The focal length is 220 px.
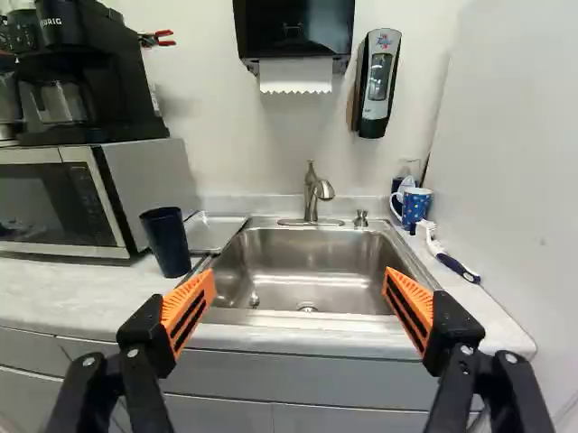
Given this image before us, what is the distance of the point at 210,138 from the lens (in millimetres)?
855

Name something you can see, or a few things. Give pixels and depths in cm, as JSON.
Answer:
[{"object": "sink", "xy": [352, 271], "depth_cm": 83.2}, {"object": "dark blue cup", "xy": [167, 242], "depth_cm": 51.7}, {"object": "blue patterned mug", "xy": [416, 208], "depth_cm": 73.0}, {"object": "brush", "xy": [455, 264], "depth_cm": 55.1}, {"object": "shallow metal tray", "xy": [211, 233], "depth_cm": 78.1}]

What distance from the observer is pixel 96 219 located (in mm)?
542

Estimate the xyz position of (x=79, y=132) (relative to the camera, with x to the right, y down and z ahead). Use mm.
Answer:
(-542, -236, 523)

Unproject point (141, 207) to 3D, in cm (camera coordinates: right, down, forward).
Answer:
(-44.4, -5.6, 61.0)

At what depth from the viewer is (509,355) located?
101 mm

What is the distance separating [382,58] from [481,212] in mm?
517

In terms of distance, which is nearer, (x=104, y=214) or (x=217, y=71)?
(x=104, y=214)

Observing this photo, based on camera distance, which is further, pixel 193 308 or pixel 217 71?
pixel 217 71

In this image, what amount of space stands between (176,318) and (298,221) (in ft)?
2.405

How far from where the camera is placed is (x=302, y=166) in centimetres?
87.5

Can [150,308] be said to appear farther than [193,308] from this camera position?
No

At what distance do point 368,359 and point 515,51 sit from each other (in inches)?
26.59

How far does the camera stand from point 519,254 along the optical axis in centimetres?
40.7

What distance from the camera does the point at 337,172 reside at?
2.870 ft

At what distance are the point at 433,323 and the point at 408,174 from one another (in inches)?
31.75

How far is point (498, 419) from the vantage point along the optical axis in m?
0.089

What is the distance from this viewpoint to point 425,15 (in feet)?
2.099
